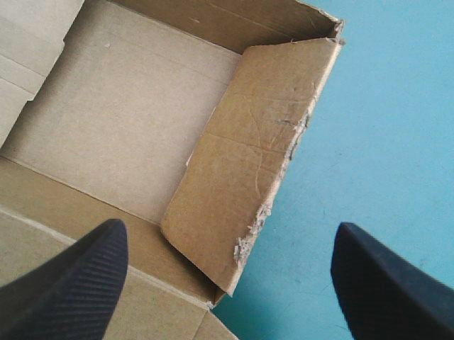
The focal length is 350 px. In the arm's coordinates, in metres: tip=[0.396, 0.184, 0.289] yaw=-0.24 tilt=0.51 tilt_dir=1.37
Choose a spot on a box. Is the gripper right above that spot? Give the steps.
Box: at (164, 124)
Going straight down, the gripper lands at: (230, 221)
Error right in the image ≈ -0.061 m
Error up in the image ≈ 0.085 m
Image right, in the arm's axes = (cos(yaw), sin(yaw)) = (cos(-0.24), sin(-0.24)) = (0.971, -0.238)
Image up, in the arm's axes = (-sin(yaw), cos(yaw)) = (0.238, 0.971)
Move = error right × image right + error up × image up = -0.061 × (0.971, -0.238) + 0.085 × (0.238, 0.971) = (-0.039, 0.097) m
New position = tip + move = (0.396, 0.184) + (-0.039, 0.097) = (0.357, 0.281) m
Length of the move = √((-0.039)² + 0.097²) = 0.105 m
Lined up (within 0.02 m)? 0.105 ≥ 0.02, so no
